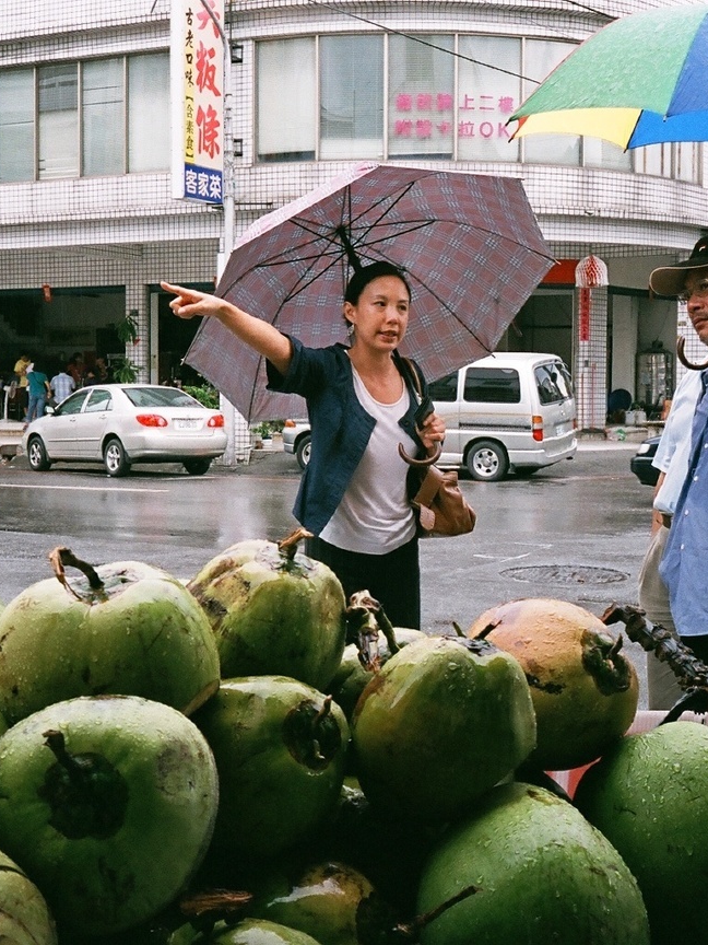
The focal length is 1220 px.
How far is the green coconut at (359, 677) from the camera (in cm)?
190.5
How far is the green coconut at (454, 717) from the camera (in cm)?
159.1
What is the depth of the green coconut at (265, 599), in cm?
178.4
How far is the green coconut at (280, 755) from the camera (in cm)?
154.2
